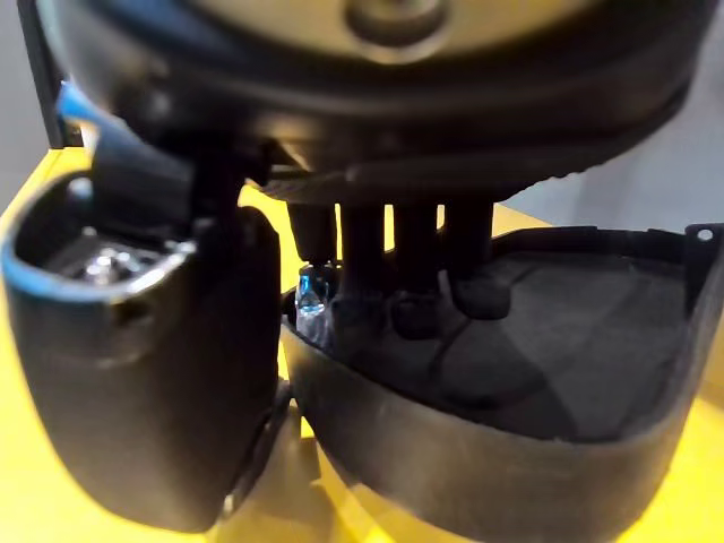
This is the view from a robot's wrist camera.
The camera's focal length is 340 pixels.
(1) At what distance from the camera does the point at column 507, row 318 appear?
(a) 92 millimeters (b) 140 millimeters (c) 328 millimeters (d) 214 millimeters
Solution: b
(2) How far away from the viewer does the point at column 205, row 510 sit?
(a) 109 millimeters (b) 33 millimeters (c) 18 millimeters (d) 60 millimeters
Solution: d
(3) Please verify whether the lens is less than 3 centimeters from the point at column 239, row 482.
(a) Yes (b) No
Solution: b
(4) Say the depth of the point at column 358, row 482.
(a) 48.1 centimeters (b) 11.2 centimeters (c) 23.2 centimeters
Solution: b
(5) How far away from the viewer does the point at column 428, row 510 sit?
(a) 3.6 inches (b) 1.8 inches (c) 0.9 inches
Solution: a
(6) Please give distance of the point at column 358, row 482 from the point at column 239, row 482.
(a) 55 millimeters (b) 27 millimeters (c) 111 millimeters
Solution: a
